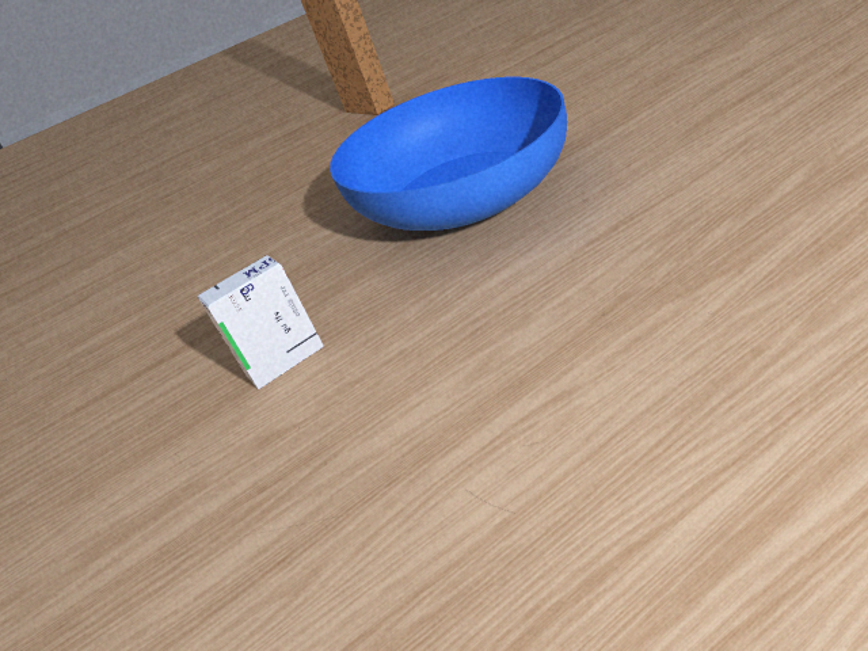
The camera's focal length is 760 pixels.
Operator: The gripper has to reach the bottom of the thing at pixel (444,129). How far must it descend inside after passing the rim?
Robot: 0.038 m.
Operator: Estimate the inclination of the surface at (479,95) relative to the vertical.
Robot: 8°.
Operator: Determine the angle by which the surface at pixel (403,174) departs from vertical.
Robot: 56°.
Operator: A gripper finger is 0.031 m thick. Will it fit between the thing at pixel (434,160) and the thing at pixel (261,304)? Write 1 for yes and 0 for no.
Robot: 1
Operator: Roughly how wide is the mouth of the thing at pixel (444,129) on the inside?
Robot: 0.134 m.
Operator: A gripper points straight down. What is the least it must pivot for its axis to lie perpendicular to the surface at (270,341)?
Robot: 90°.
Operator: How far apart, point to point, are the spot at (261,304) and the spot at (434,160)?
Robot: 0.187 m.
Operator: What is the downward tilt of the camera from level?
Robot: 34°.
